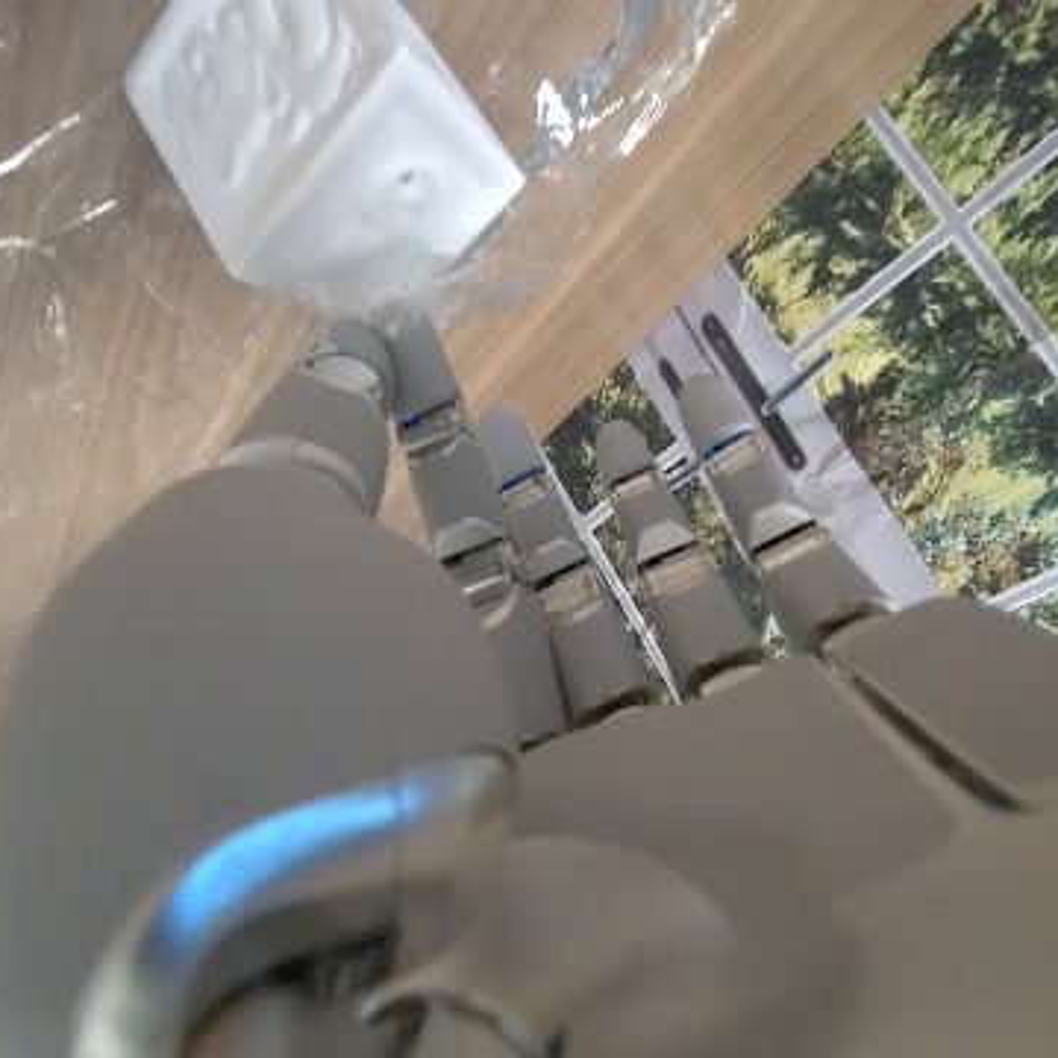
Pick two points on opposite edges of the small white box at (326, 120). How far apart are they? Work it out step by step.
True size ≈ 5.3 cm
Edge pixels: (190, 204), (436, 54)
Apparent size = √((436 − 190)² + (204 − 54)²) = 288 px
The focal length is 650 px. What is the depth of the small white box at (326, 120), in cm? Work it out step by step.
Depth = focal length × true size / apparent size = 650 × 5.3 / 288 = 12.0 cm
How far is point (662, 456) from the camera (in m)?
0.53
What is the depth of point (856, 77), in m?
0.35
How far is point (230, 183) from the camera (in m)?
0.12
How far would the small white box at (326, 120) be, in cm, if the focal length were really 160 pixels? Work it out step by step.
Depth = focal length × true size / apparent size = 160 × 5.3 / 288 = 2.9 cm
